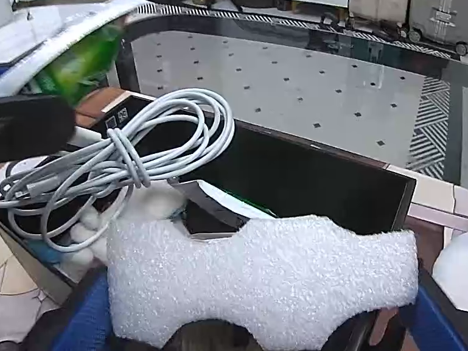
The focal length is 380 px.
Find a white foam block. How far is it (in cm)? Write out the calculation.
Position in the image: (287, 280)
Edges: (262, 219), (262, 346)
Span in pixels = 346 - 219 = 127 px
Actual span ≈ 3.7 cm
Distance from the camera = focal length * actual span / span in pixels = 380 * 3.7 / 127 = 11.1 cm
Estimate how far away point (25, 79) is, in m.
0.088
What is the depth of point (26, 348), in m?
0.068
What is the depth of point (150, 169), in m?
0.174
